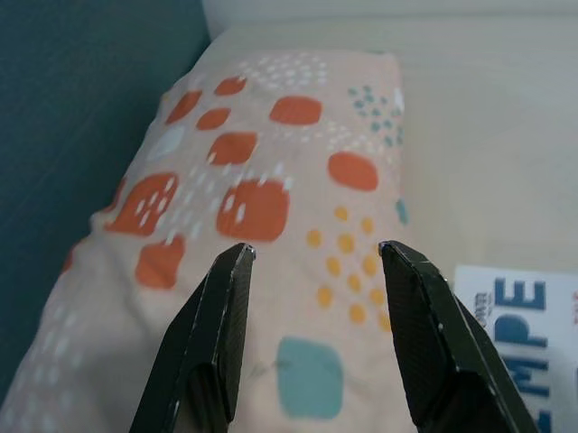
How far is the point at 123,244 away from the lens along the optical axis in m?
0.320

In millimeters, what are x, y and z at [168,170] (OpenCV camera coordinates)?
(-135, -46, 389)

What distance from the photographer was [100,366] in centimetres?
27.4

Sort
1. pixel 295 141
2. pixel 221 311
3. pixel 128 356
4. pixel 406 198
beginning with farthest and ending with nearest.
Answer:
pixel 406 198
pixel 295 141
pixel 128 356
pixel 221 311

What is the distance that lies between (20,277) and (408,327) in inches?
18.24

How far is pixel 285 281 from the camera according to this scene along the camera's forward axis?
0.280 metres

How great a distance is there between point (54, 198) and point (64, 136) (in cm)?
7.8

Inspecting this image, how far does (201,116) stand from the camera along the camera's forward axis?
1.478 feet

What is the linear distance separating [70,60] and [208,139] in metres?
0.221

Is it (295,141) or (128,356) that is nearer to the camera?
(128,356)

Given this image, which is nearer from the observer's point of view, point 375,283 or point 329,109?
point 375,283

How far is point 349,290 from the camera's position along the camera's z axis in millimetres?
285

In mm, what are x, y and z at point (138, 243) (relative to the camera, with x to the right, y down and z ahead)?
(-136, 25, 317)

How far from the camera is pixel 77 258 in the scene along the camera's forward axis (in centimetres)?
34.4

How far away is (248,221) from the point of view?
314 millimetres

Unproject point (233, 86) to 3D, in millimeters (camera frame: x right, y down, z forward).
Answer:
(-83, -168, 489)

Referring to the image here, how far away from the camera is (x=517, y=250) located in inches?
16.18

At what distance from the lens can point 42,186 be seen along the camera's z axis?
1.412ft

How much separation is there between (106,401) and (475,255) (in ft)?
1.233

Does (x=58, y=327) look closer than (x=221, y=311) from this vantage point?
No

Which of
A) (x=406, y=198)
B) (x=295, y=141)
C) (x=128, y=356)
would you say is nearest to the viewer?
(x=128, y=356)

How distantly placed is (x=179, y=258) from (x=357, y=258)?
14.3 cm

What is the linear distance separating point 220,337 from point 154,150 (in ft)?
1.324
